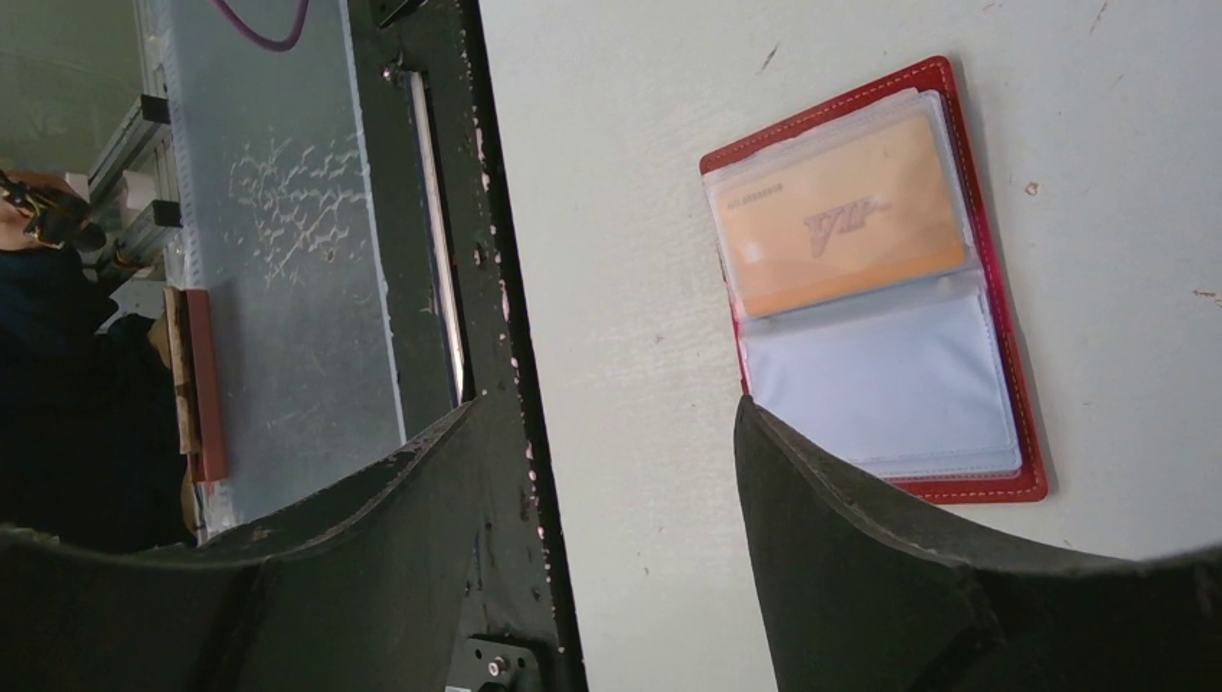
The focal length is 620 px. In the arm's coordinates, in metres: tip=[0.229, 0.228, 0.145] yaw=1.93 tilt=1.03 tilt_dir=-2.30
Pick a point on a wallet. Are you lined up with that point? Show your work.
Wallet: at (879, 364)
Spot straight below the gripper: (806, 379)
Offset right in the picture ≈ 0.028 m
Offset up in the picture ≈ 0.007 m
Picture right, in the arm's axes = (cos(yaw), sin(yaw)) = (cos(1.93), sin(1.93)) = (-0.352, 0.936)
Picture up, in the arm's axes = (-sin(yaw), cos(yaw)) = (-0.936, -0.352)
Move = offset right * picture right + offset up * picture up = 0.028 * (-0.352, 0.936) + 0.007 * (-0.936, -0.352) = (-0.016, 0.024) m
Target = tip + move = (0.229, 0.228) + (-0.016, 0.024) = (0.213, 0.252) m
Distance to move = sqrt((-0.016)^2 + 0.024^2) = 0.029 m
Lined up (within 0.02 m)? 0.029 >= 0.02, so no
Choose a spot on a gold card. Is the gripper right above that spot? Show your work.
Gold card: at (842, 224)
Spot straight below the gripper: (806, 379)
Offset right in the picture ≈ 0.015 m
Offset up in the picture ≈ 0.061 m
Picture right, in the arm's axes = (cos(yaw), sin(yaw)) = (cos(1.93), sin(1.93)) = (-0.352, 0.936)
Picture up, in the arm's axes = (-sin(yaw), cos(yaw)) = (-0.936, -0.352)
Move = offset right * picture right + offset up * picture up = 0.015 * (-0.352, 0.936) + 0.061 * (-0.936, -0.352) = (-0.062, -0.007) m
Target = tip + move = (0.229, 0.228) + (-0.062, -0.007) = (0.167, 0.221) m
Distance to move = sqrt((-0.062)^2 + (-0.007)^2) = 0.062 m
Lined up (within 0.02 m)? 0.062 >= 0.02, so no
